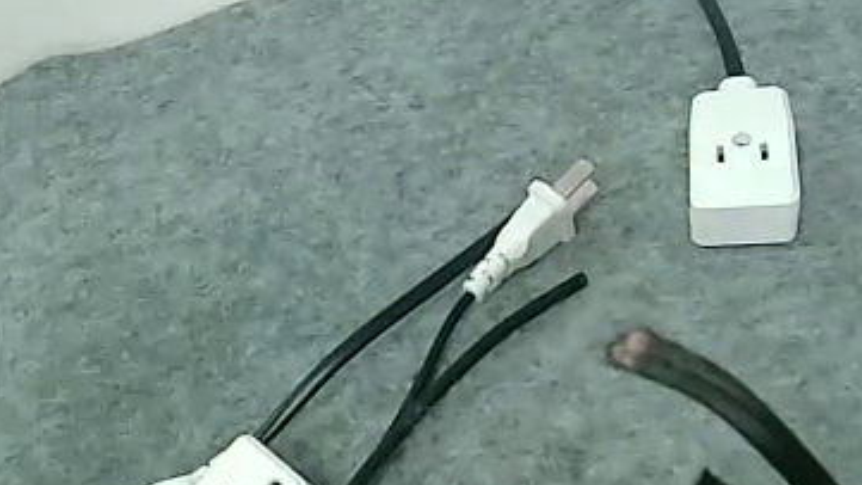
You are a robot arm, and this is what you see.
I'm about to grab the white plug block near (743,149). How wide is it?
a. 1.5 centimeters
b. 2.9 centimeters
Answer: b. 2.9 centimeters
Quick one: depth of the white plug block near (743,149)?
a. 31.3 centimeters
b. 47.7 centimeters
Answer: a. 31.3 centimeters
